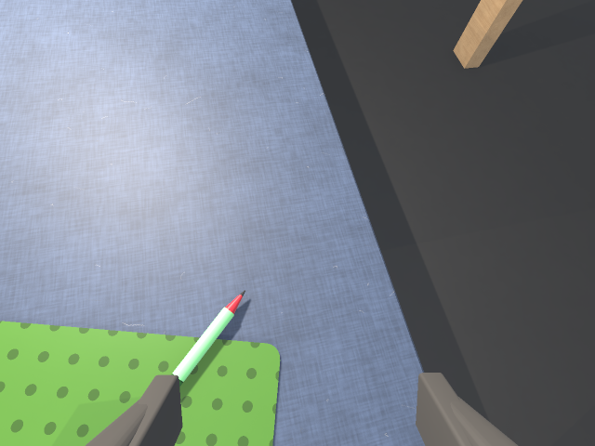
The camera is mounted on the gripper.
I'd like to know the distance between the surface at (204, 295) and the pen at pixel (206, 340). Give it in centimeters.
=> About 3.9 cm, straight-line.
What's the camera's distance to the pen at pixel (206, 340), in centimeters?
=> Around 24.6 cm.
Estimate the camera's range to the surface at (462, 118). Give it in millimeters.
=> Looks like 1269 mm.
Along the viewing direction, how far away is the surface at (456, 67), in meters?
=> It's 1.397 m away.
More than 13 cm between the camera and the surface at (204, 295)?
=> yes
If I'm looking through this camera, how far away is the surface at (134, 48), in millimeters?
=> Depth: 391 mm.
